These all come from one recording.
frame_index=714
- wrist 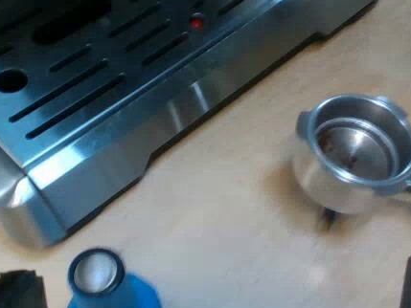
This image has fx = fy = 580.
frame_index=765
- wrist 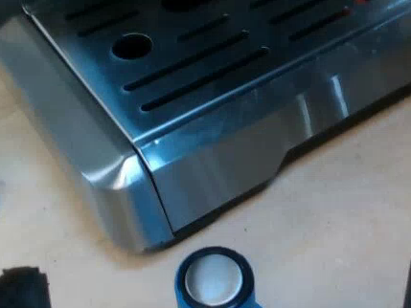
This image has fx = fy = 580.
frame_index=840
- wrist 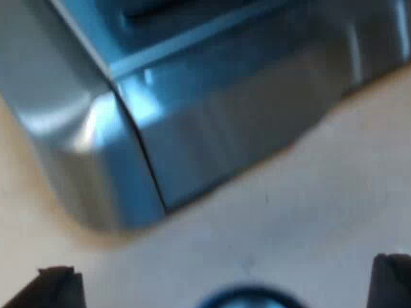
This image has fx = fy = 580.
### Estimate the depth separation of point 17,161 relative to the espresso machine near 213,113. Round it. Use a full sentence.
Along the optical axis, point 17,161 lies beyond the espresso machine near 213,113 by 4 cm.

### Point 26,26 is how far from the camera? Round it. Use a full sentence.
The distance from the camera to point 26,26 is 16 cm.

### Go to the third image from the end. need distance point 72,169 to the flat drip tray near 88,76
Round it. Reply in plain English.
Straight-line distance, point 72,169 to the flat drip tray near 88,76: 6 cm.

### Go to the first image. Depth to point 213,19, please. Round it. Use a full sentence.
Looking through the camera, point 213,19 is about 36 cm away.

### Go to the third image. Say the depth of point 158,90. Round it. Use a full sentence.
The depth of point 158,90 is 15 cm.

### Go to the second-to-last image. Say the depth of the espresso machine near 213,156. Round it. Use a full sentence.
The estimated depth of the espresso machine near 213,156 from the camera is 24 cm.

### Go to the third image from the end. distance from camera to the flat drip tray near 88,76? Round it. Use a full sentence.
The camera depth at the flat drip tray near 88,76 is 34 cm.

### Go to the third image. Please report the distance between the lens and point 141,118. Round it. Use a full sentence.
The estimated depth of point 141,118 from the camera is 14 cm.

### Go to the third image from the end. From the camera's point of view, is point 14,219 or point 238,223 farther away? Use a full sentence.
Between point 238,223 and point 14,219, the one lying at greater depth is point 238,223.

